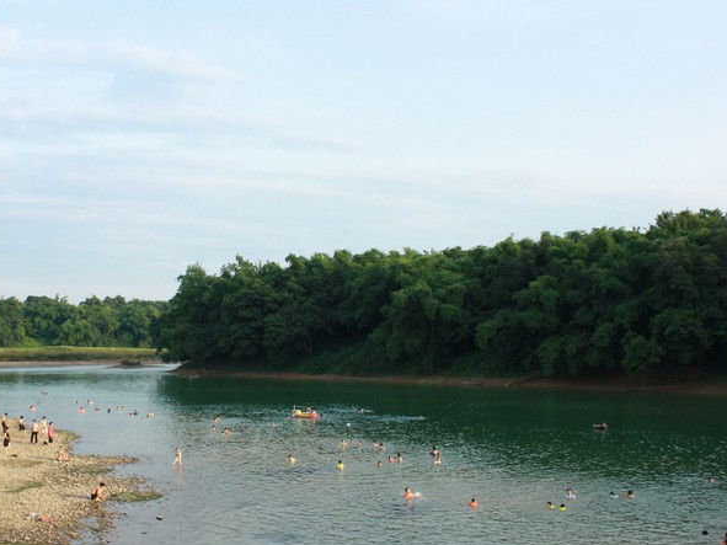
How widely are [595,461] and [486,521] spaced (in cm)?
1473

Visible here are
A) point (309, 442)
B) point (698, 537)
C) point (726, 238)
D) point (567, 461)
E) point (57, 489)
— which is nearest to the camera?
point (698, 537)

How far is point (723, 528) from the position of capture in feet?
102

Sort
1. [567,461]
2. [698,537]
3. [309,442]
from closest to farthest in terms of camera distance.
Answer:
[698,537] → [567,461] → [309,442]

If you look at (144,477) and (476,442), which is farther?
(476,442)

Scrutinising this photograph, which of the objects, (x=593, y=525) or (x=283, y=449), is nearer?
(x=593, y=525)

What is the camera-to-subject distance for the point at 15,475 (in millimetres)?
41224

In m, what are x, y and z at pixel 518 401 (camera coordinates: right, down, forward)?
(15.70, 13.09, 77.07)

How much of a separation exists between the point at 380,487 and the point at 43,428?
31.3 m

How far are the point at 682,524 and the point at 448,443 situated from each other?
2223 centimetres

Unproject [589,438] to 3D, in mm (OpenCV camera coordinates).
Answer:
(15767, 11571, 52880)

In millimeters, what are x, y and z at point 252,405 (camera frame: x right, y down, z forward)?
(-11546, 13877, 80038)

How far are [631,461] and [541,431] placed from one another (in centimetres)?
1247

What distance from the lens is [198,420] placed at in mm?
67540

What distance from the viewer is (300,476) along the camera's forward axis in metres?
42.5

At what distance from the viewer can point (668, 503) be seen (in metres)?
35.1

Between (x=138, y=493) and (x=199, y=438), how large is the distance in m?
18.8

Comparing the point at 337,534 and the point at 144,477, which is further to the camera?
the point at 144,477

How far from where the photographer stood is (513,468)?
144ft

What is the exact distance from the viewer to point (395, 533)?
3110cm

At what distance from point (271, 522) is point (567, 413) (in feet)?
131

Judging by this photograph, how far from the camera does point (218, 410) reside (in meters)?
75.8

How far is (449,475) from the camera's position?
42306 millimetres
